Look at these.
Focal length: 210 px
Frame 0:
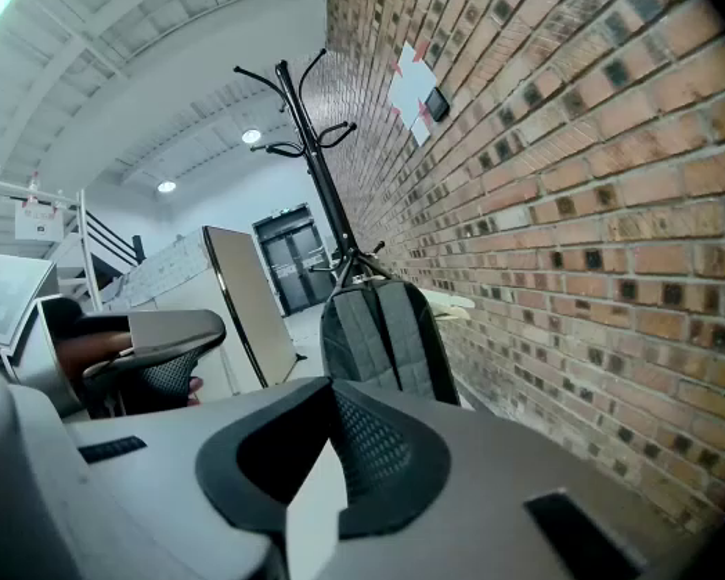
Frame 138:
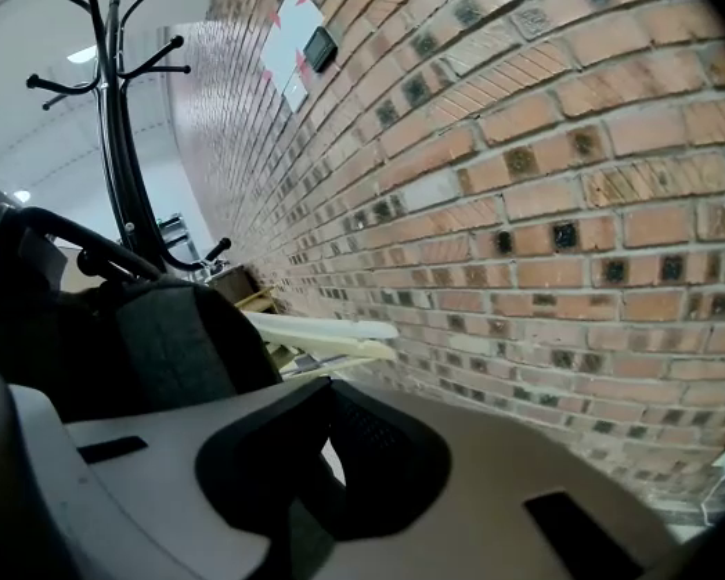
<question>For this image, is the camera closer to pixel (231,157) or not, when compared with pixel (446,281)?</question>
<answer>no</answer>
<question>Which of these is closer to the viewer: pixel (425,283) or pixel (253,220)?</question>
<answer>pixel (425,283)</answer>
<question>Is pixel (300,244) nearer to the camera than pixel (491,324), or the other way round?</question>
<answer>pixel (491,324)</answer>
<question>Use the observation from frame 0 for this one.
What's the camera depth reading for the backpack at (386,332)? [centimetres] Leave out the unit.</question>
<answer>41</answer>
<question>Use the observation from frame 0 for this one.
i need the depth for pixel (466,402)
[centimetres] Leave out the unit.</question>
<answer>113</answer>
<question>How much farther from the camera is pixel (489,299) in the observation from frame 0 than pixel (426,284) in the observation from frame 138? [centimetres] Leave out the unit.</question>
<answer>24</answer>
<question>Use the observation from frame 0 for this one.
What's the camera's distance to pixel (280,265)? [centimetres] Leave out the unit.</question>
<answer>544</answer>
